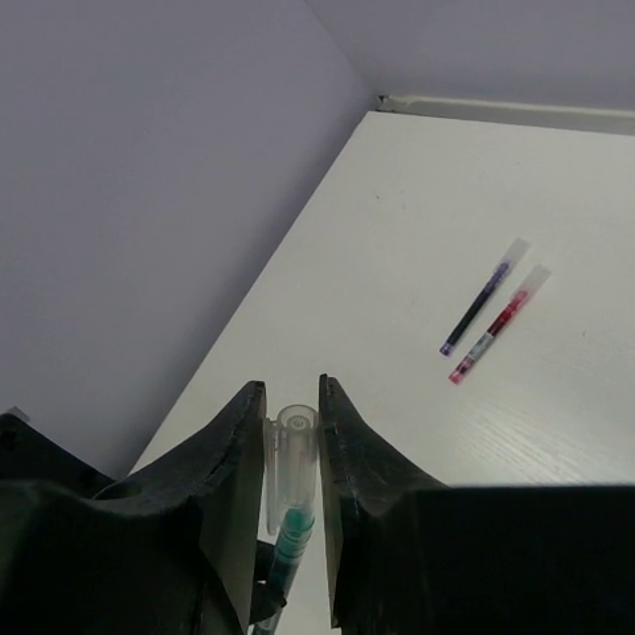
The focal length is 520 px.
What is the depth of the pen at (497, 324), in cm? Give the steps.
True size ≈ 13.8 cm
Endpoints: (451, 380), (544, 269)
Size in pixels = sqrt((544 - 451)^2 + (380 - 269)^2) = 145 px
Distance = focal length * true size / size in pixels = 520 * 13.8 / 145 = 49.5 cm
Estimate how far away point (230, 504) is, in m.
0.07
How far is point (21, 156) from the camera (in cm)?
57.9
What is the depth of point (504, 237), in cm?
54.0
